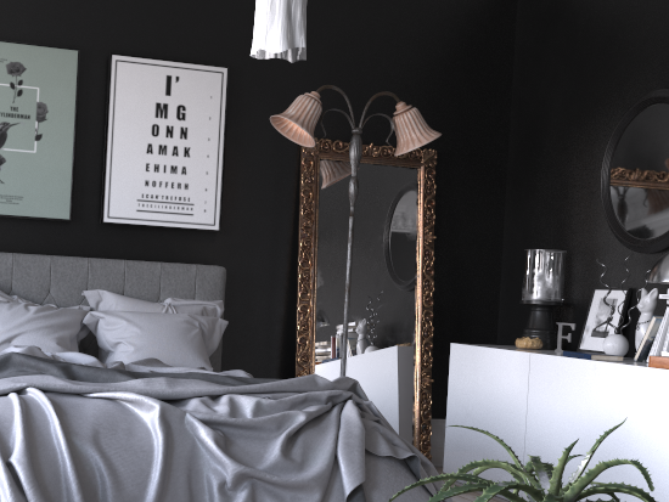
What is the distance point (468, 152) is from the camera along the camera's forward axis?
7.74 metres

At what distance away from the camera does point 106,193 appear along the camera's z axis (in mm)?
6702

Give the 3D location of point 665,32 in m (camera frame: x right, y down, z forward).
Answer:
(1.85, -1.23, 6.40)

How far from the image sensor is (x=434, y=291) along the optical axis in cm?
762

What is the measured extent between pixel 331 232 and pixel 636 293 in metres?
2.09

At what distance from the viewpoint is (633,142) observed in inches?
257

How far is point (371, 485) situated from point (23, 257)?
3.06 m

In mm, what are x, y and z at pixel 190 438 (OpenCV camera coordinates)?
(-565, 736, 4175)

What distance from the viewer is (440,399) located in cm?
762

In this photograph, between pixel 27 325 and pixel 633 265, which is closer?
pixel 27 325

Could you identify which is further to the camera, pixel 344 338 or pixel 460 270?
pixel 460 270

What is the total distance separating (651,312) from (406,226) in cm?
206

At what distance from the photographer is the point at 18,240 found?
654 cm

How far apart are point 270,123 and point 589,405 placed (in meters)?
2.82

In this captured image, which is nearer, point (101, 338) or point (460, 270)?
point (101, 338)

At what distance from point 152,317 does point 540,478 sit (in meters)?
4.54

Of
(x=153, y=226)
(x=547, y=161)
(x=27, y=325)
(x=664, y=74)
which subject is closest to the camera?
(x=27, y=325)

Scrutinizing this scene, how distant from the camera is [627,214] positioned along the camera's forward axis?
653cm

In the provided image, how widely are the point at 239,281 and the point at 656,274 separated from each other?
9.26 ft

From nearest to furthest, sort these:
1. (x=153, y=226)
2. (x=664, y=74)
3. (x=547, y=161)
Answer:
(x=664, y=74), (x=153, y=226), (x=547, y=161)

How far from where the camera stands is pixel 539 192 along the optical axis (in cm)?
745

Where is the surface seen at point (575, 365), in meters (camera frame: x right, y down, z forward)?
(1.26, 0.61, 5.80)

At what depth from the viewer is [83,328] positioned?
6237 mm
